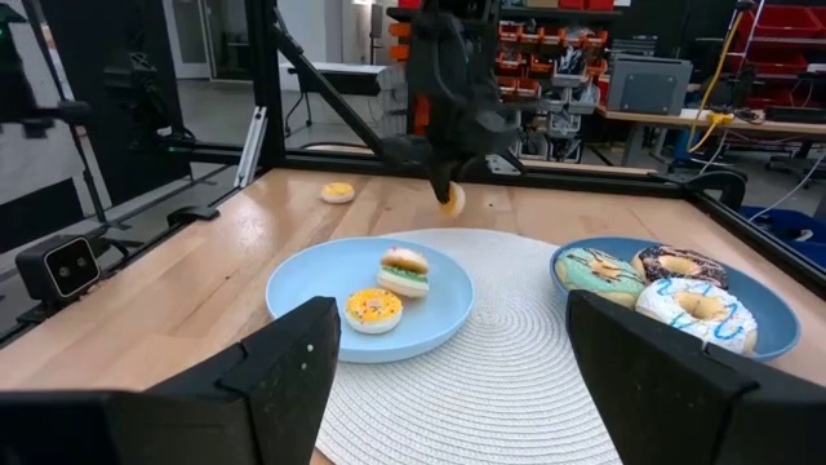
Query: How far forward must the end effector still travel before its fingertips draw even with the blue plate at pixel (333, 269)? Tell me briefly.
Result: Approximately 28.8 cm.
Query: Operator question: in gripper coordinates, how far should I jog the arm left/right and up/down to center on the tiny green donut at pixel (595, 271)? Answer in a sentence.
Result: It's 15.3 cm right and 10.7 cm down.
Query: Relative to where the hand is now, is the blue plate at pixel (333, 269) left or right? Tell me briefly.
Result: Left for the blue plate at pixel (333, 269).
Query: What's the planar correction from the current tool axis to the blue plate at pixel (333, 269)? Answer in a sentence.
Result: It's 9.3 cm left and 12.6 cm down.
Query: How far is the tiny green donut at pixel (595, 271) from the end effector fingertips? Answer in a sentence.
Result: Distance is 30.7 cm.
